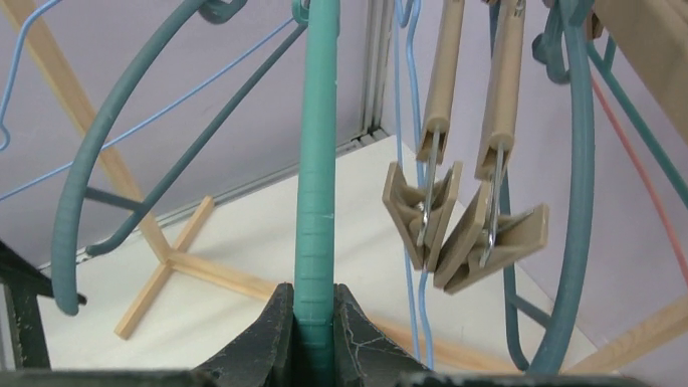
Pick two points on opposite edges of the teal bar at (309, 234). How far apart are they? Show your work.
Actual span ≈ 1.0 cm
Endpoints: (296, 234), (333, 235)
Apparent span = √((333 − 296)² + (235 − 234)²) = 37 px
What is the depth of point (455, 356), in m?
0.589
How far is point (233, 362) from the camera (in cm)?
8.2
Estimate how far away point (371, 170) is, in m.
0.816
